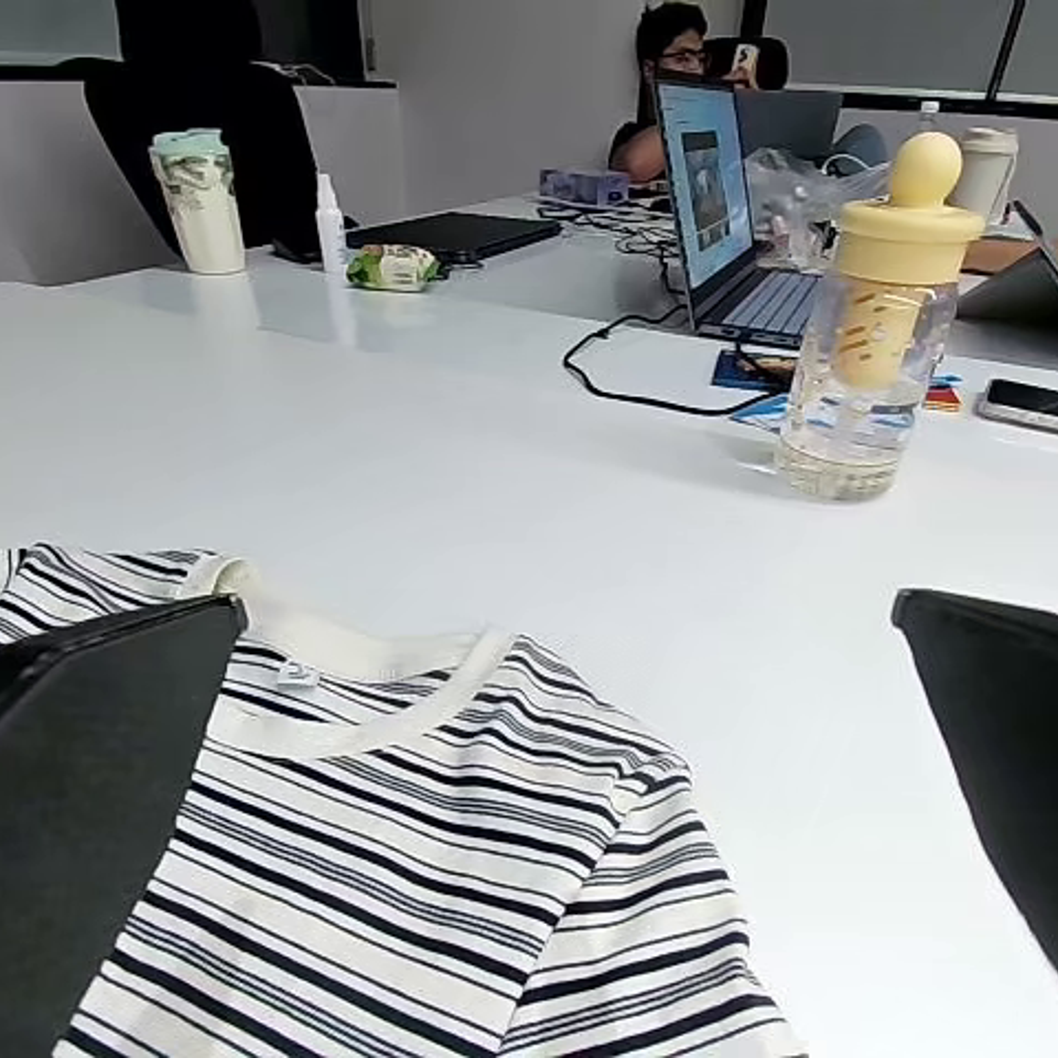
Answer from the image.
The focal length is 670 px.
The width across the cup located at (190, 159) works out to 7.5 centimetres.
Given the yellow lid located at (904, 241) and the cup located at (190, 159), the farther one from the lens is the cup.
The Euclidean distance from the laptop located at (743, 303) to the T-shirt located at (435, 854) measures 73.8 centimetres.
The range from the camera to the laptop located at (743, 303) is 78.9 centimetres.
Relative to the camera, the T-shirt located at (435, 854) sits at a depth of 22.5 centimetres.
